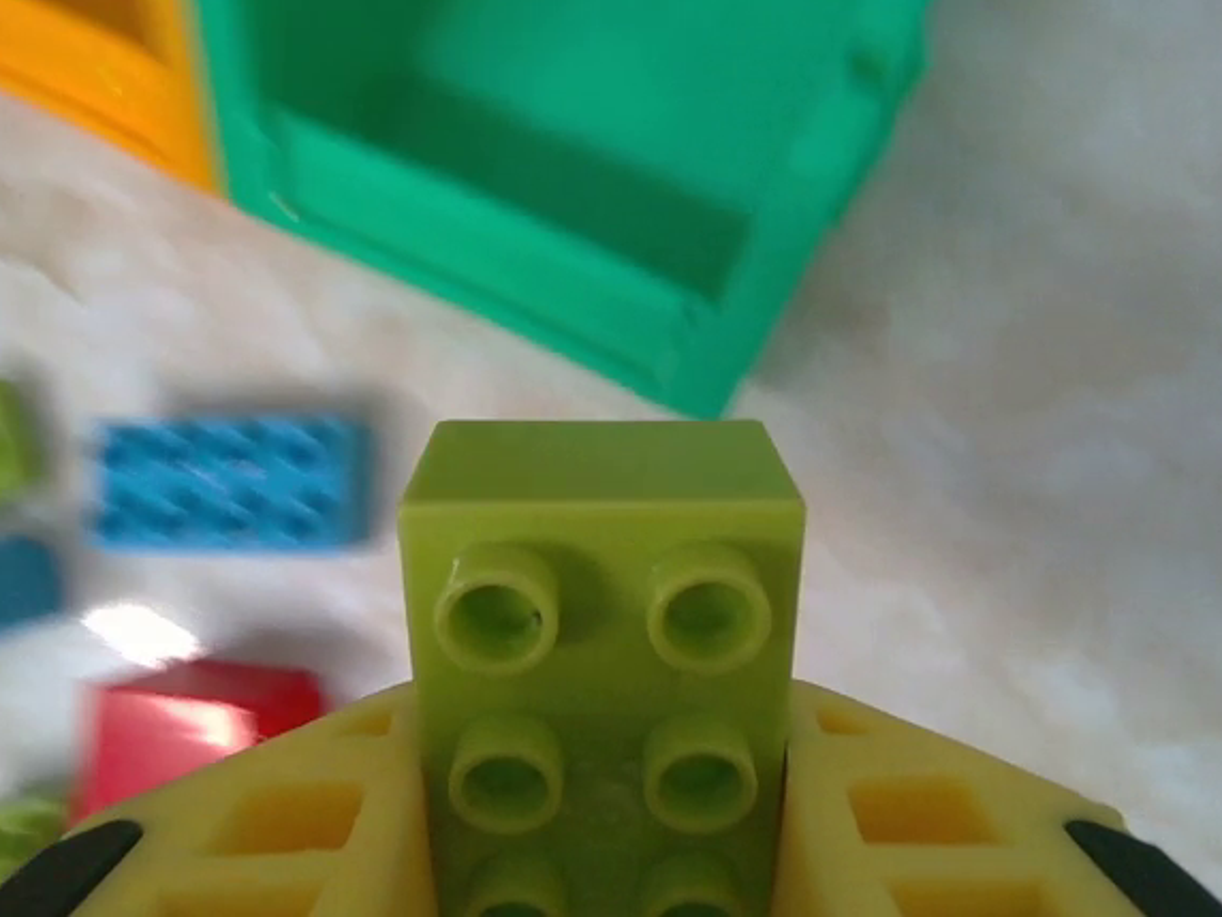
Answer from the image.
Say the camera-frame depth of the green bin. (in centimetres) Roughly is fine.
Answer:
About 21 centimetres from the camera.
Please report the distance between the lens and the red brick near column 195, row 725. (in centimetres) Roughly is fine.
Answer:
Depth: 18 centimetres.
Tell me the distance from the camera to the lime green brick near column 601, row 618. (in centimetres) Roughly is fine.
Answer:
7 centimetres from the camera.
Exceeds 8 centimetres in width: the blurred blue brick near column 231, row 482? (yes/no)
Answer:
No.
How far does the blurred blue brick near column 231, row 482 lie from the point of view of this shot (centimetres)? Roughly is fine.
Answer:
Approximately 19 centimetres.
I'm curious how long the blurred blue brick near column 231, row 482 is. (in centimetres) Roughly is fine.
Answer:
It's about 6 centimetres long.
